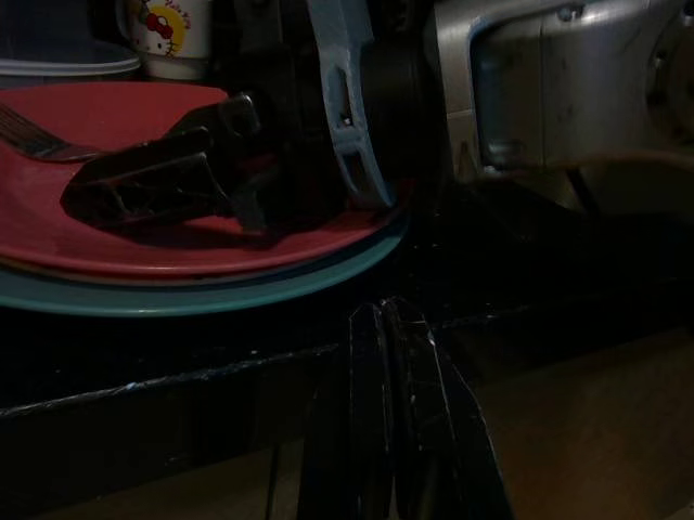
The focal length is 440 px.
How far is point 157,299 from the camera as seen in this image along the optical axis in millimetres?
131

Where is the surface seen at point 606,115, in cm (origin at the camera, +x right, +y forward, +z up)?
(7.3, 12.3, 4.1)

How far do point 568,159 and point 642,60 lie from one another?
0.03 metres

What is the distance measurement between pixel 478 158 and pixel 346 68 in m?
0.05

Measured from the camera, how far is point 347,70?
0.444 ft

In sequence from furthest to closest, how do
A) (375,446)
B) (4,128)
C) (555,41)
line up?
1. (4,128)
2. (555,41)
3. (375,446)

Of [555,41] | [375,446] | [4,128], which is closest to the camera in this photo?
[375,446]

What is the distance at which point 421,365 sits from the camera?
0.253ft

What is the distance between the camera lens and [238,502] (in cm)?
20.8

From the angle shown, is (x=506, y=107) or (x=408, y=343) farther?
(x=506, y=107)

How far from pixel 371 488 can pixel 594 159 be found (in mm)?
116

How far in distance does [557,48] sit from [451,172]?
0.149 feet

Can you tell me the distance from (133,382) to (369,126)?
107 millimetres

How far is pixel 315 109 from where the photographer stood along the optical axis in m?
0.14

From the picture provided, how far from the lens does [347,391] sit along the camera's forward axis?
0.07 m

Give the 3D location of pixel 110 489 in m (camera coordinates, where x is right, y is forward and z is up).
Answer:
(-0.079, 0.144, -0.076)

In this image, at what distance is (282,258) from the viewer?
0.469 ft

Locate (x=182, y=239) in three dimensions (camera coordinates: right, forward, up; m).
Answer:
(-0.064, 0.168, 0.007)

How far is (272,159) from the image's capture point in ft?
0.51

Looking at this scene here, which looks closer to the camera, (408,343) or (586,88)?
(408,343)

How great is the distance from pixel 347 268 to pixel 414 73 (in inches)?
2.59

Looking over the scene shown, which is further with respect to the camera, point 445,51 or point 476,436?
point 445,51

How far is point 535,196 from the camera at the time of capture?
0.31m
